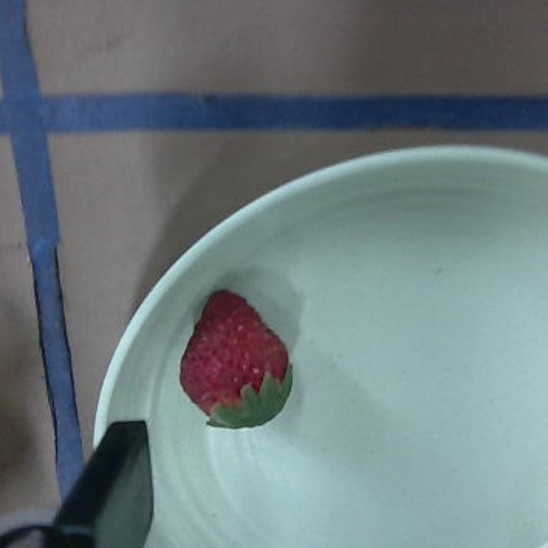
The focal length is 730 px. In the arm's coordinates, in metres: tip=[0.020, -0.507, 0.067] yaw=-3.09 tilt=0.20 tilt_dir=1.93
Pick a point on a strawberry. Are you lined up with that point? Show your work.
Strawberry: at (234, 375)
Going straight down, the gripper lands at: (343, 305)
Offset right in the picture ≈ -0.031 m
Offset up in the picture ≈ -0.007 m
Picture right, in the arm's axes = (cos(yaw), sin(yaw)) = (cos(-3.09), sin(-3.09)) = (-0.999, -0.052)
Picture up, in the arm's axes = (-sin(yaw), cos(yaw)) = (0.052, -0.999)
Move = offset right × picture right + offset up × picture up = -0.031 × (-0.999, -0.052) + (-0.007) × (0.052, -0.999) = (0.031, 0.009) m
New position = tip + move = (0.020, -0.507) + (0.031, 0.009) = (0.051, -0.498) m
Distance to move = √(0.031² + 0.009²) = 0.032 m
Lined up (within 0.02 m)? 0.032 ≥ 0.02, so no
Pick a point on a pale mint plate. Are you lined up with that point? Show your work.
Pale mint plate: at (468, 301)
Going straight down, the gripper lands at: (343, 305)
Offset right in the picture ≈ 0.038 m
Offset up in the picture ≈ -0.001 m
Picture right, in the arm's axes = (cos(yaw), sin(yaw)) = (cos(-3.09), sin(-3.09)) = (-0.999, -0.052)
Picture up, in the arm's axes = (-sin(yaw), cos(yaw)) = (0.052, -0.999)
Move = offset right × picture right + offset up × picture up = 0.038 × (-0.999, -0.052) + (-0.001) × (0.052, -0.999) = (-0.038, -0.001) m
New position = tip + move = (0.020, -0.507) + (-0.038, -0.001) = (-0.018, -0.508) m
Distance to move = √((-0.038)² + (-0.001)²) = 0.038 m
Lined up (within 0.02 m)? 0.038 ≥ 0.02, so no
